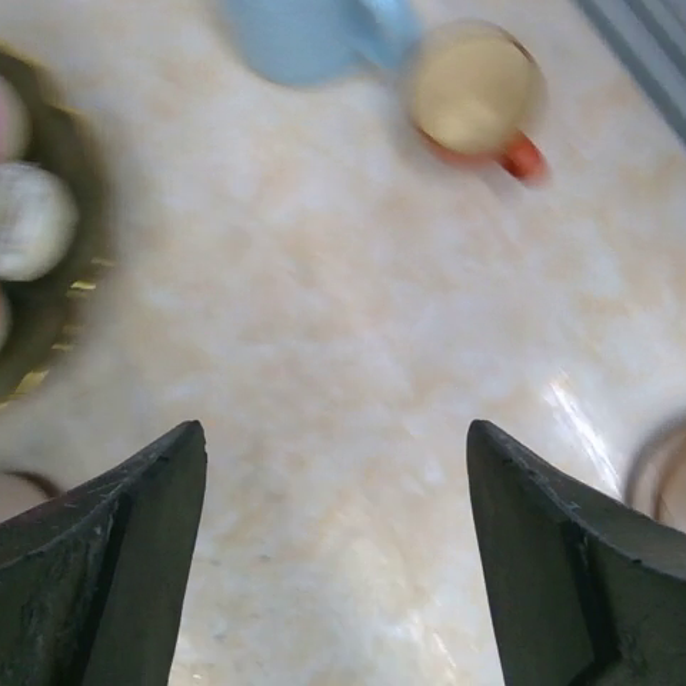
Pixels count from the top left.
Question: If a bug swapped left and right in a detector, which object would it wrongly call the left one, the light-blue cup seen at (305,39) or the orange cup seen at (472,85)?
Answer: the orange cup

Question: A hand sweeping in sideways from the right side of the frame would come level with which one first, the orange cup seen at (472,85) or the light-blue cup seen at (305,39)?
Answer: the orange cup

